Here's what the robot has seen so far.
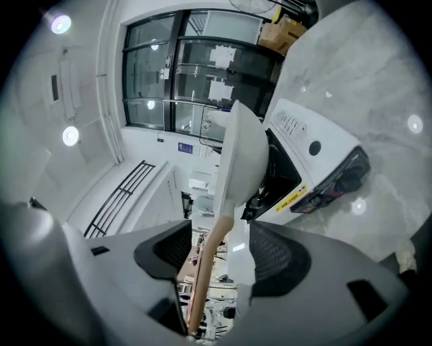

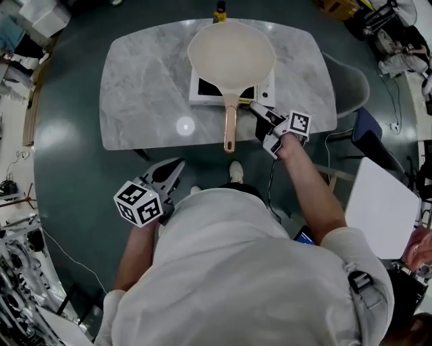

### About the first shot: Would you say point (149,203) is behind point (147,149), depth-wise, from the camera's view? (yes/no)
no

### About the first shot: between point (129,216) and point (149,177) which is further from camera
point (149,177)

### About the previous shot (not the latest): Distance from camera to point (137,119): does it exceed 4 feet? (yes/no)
yes

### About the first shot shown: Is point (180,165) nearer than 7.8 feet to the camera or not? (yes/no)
no

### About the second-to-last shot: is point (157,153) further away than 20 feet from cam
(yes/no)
no

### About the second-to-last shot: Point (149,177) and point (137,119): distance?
7.1 feet

